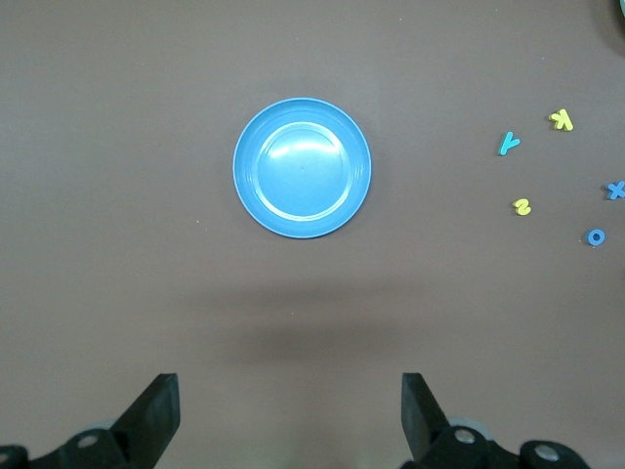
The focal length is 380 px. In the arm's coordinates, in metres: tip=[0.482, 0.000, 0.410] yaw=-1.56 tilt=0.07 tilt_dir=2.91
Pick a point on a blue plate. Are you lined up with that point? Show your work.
Blue plate: at (302, 167)
Where the gripper would land: (313, 236)
Error right in the image ≈ -0.015 m
Error up in the image ≈ 0.102 m
Image right, in the arm's axes = (cos(yaw), sin(yaw)) = (cos(-1.56), sin(-1.56)) = (0.011, -1.000)
Image up, in the arm's axes = (-sin(yaw), cos(yaw)) = (1.000, 0.011)
Move = error right × image right + error up × image up = -0.015 × (0.011, -1.000) + 0.102 × (1.000, 0.011) = (0.102, 0.016) m
Target = tip + move = (0.482, 0.000) + (0.102, 0.016) = (0.584, 0.016) m
Distance to move = √(0.102² + 0.016²) = 0.103 m
Lined up (within 0.02 m)? 0.103 ≥ 0.02, so no
